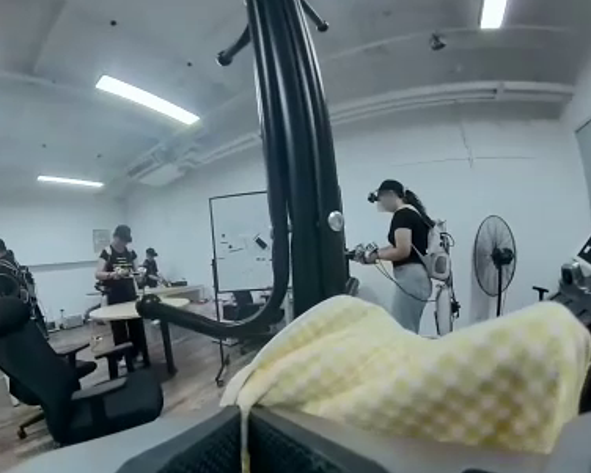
**Question:** The spot at pixel (46, 164) or the spot at pixel (150, 186): which one is nearer the camera?
**Answer:** The spot at pixel (46, 164).

**Question:** Please compute the straight-line distance between the spot at pixel (62, 153) and the spot at pixel (29, 203).
**Answer:** I'd say 4.5 ft.

**Question:** I'm trying to figure out if the spot at pixel (167, 107) or the spot at pixel (29, 203) is closer to the camera. Which?
**Answer:** The spot at pixel (167, 107) is nearer the lens.

**Question:** Is the gap between the camera and the spot at pixel (58, 305) smaller than 5 ft? Return a boolean.
**Answer:** false

**Question:** For the log: distance between the spot at pixel (167, 107) and the spot at pixel (58, 305)?
**Answer:** My estimate is 15.1 ft.

